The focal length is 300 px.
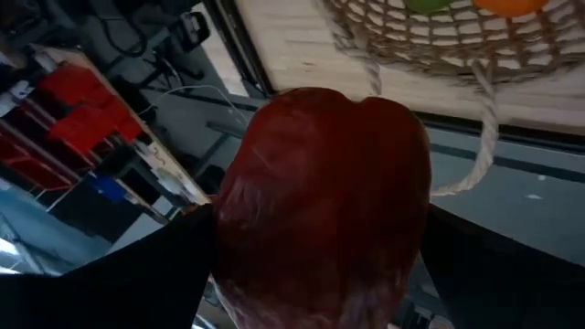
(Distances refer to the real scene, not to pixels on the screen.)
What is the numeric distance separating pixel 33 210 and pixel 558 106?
5.963 meters

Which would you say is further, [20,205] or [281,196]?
[20,205]

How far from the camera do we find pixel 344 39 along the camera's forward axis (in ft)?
0.812

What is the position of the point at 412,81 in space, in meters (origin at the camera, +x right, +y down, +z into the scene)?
(0.203, -0.148, 0.508)

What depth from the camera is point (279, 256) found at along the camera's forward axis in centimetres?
8.8

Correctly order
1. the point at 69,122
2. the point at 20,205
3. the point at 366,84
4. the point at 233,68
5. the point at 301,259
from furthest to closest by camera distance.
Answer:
the point at 20,205 > the point at 69,122 > the point at 233,68 > the point at 366,84 > the point at 301,259

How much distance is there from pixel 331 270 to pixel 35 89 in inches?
100.93

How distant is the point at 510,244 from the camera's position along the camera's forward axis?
7.3 centimetres

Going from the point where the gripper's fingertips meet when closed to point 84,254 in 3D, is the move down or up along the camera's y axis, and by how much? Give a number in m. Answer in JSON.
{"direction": "down", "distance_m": 1.447}

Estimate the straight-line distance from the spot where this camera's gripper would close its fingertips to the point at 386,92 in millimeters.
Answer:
505

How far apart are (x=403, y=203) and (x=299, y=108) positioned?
0.043 meters

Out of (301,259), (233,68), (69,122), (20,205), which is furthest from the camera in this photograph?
(20,205)

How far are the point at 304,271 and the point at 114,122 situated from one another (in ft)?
7.654

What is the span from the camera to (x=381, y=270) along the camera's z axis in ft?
0.297

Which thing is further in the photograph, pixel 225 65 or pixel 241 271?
pixel 225 65

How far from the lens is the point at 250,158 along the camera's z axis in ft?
0.305

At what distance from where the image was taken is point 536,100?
1.363 ft

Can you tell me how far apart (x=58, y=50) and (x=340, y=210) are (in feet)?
7.970

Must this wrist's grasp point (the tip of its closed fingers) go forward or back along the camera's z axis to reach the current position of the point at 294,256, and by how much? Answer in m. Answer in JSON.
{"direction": "back", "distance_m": 0.023}

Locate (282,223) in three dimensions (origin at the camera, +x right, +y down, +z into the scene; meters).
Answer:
(-0.004, 0.016, 0.087)

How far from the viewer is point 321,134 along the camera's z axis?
0.087 m

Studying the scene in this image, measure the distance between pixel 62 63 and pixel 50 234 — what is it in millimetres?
3950

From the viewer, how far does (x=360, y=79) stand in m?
0.575

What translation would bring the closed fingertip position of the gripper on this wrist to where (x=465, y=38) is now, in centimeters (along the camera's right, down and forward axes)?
(17.7, -16.0, 21.2)

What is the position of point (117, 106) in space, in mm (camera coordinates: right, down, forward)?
(-1225, -421, 2027)

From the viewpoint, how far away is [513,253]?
0.222ft

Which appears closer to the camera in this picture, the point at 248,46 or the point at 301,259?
the point at 301,259
